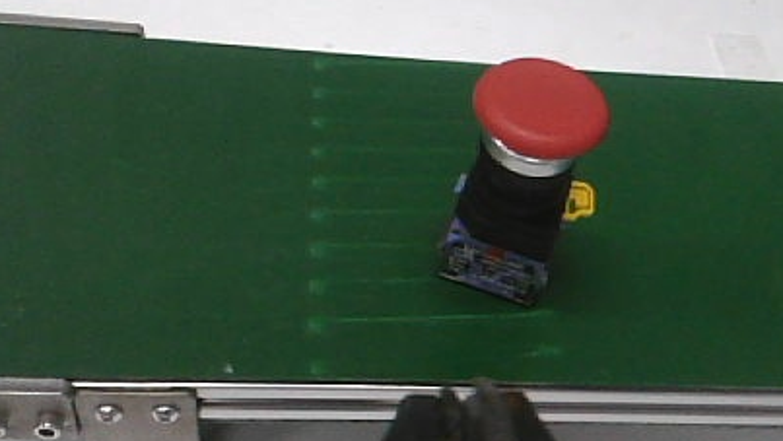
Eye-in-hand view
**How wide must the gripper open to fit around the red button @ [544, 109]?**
3.8 cm

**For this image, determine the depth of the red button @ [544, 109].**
26.5 cm

